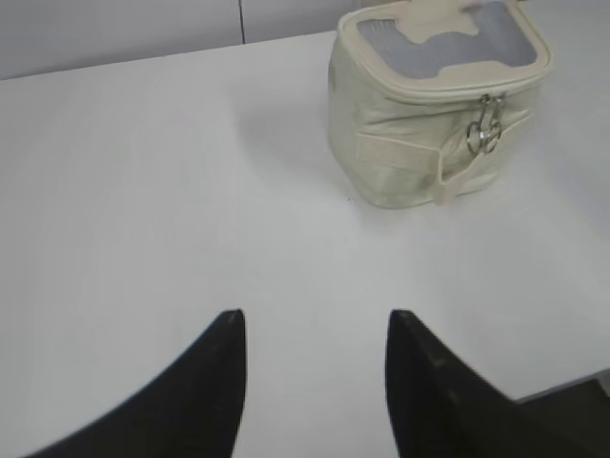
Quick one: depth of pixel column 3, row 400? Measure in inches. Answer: approximately 13.8 inches
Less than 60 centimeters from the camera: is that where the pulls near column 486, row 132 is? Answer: yes
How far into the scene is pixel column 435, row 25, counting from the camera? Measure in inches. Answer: approximately 15.8 inches
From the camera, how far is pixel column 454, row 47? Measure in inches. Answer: approximately 15.0 inches
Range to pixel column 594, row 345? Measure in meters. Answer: approximately 0.381 meters
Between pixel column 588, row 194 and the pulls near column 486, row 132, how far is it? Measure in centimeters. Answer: approximately 18.9 centimeters
